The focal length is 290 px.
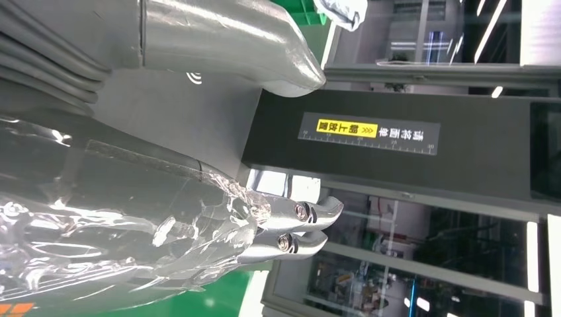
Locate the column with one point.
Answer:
(397, 135)

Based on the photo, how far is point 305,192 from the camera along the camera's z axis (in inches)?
25.84
